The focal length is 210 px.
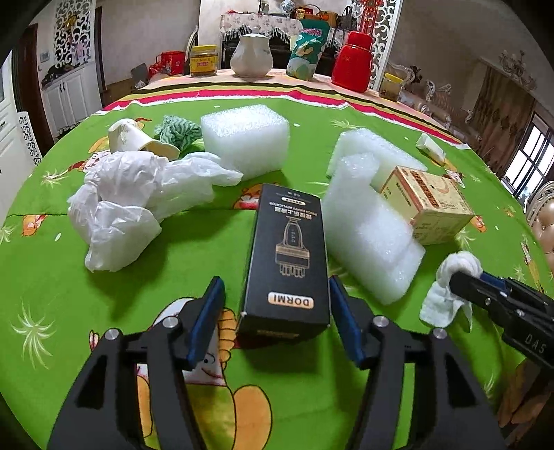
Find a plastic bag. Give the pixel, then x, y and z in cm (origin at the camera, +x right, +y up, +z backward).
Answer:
(138, 193), at (-8.6, 2.1, -11.1)

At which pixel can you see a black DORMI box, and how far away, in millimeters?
(287, 256), 101 millimeters

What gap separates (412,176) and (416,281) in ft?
0.293

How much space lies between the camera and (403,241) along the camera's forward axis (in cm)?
13.5

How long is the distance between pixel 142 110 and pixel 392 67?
11.220ft

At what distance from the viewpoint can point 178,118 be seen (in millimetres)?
207

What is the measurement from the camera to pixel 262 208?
118 millimetres

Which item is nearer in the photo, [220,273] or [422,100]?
[220,273]

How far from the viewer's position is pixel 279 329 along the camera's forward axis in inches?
3.59

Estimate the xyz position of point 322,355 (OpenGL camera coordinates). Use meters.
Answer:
(0.027, -0.075, -0.107)

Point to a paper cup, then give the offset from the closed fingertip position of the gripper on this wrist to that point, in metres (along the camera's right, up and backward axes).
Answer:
(133, 140), offset (-0.137, 0.118, -0.027)

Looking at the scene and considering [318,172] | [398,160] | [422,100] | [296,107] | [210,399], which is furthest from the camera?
[422,100]

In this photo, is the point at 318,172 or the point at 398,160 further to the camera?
the point at 318,172

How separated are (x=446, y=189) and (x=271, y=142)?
17.3cm

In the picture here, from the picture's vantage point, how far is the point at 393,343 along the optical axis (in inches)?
2.40

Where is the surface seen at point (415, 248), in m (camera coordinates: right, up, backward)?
(0.105, -0.016, -0.138)

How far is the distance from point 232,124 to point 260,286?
14.1 cm

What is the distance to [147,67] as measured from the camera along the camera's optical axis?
2295 mm

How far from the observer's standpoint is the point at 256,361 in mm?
100

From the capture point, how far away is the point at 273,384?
93mm
